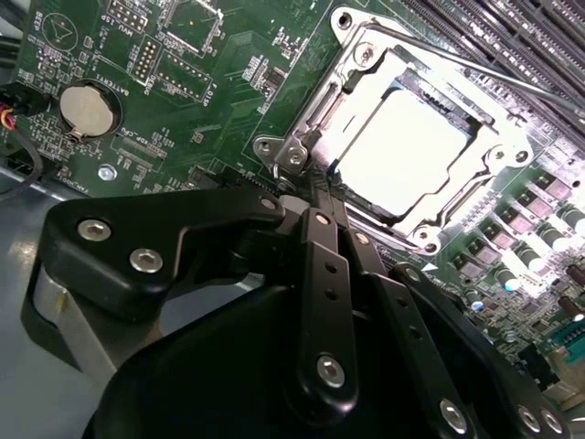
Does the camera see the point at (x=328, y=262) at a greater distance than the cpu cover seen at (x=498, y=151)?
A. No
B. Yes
A
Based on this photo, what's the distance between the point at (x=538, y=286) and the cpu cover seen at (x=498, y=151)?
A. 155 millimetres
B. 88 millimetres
B
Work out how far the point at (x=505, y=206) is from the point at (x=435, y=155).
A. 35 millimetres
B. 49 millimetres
B
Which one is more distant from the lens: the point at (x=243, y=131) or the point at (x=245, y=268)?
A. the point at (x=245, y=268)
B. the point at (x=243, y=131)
B
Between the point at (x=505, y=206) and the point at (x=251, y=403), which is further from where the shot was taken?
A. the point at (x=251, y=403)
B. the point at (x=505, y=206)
B
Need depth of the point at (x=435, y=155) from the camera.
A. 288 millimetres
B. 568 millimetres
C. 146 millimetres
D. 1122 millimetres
C
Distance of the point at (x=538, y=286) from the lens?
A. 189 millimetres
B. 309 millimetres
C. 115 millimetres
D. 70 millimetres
A
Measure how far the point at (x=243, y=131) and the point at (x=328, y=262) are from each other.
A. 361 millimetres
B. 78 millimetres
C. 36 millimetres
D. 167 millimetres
B
